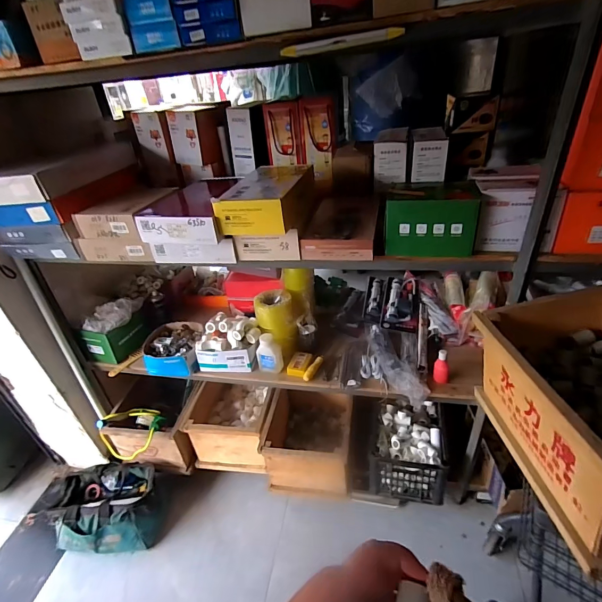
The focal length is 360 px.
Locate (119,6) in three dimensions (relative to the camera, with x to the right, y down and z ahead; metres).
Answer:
(-0.359, -0.581, 0.717)

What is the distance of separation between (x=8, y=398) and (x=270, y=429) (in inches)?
42.92

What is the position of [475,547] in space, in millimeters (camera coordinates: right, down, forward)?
(588, 830, 1222)

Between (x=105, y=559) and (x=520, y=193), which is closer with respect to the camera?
(x=520, y=193)

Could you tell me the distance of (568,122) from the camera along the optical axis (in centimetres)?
67.1

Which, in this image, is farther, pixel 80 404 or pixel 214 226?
pixel 80 404

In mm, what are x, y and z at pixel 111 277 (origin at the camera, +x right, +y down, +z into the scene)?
(-787, -99, 1512)

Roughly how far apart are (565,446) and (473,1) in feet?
2.482

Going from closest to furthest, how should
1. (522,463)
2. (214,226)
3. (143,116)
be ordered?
(522,463) → (214,226) → (143,116)

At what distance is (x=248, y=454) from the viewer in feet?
4.920

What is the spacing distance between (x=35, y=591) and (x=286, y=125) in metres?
1.899

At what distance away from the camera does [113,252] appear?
103.2cm

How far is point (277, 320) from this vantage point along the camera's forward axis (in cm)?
126.3

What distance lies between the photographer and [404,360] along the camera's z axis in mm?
1250

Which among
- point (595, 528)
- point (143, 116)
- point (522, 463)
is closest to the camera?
point (595, 528)

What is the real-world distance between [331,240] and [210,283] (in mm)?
976

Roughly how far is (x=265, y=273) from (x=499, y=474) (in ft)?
3.722

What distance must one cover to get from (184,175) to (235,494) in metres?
1.320

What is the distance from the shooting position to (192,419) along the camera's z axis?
4.738 ft

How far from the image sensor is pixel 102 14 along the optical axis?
734 millimetres

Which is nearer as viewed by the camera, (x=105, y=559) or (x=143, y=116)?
(x=143, y=116)

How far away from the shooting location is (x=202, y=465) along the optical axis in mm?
1533

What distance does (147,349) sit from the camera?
137.5cm
